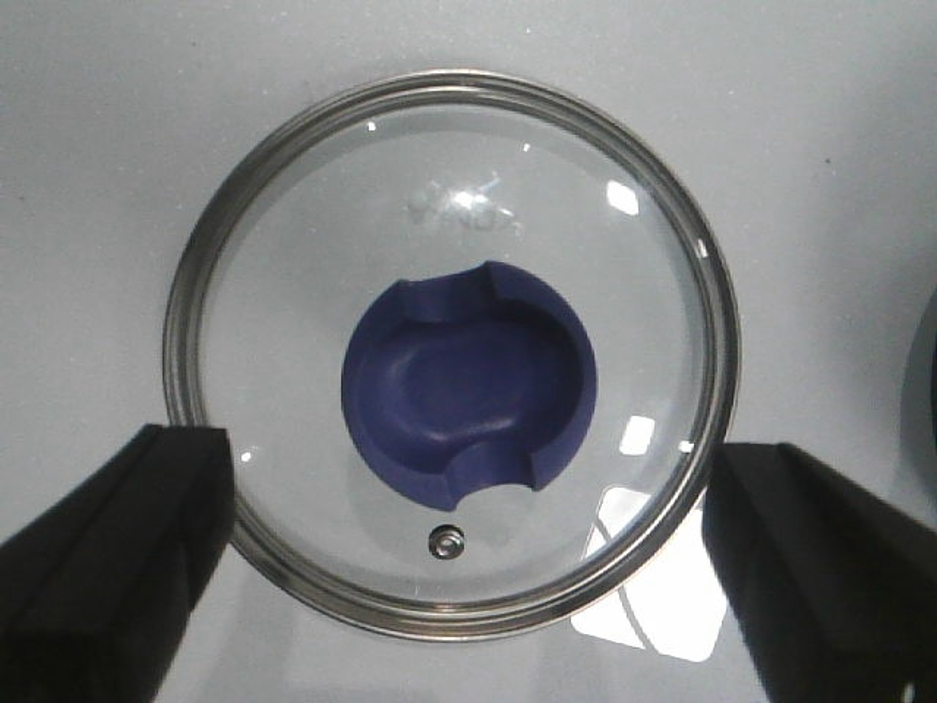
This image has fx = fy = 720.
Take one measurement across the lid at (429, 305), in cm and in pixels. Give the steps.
Real span ~ 17.4 cm
Edges: (326, 103), (583, 605)
Span in the image = sqrt((583 - 326)**2 + (605 - 103)**2) = 564 px
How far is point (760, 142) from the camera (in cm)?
23.0
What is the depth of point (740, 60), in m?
0.23
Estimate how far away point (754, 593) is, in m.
0.09
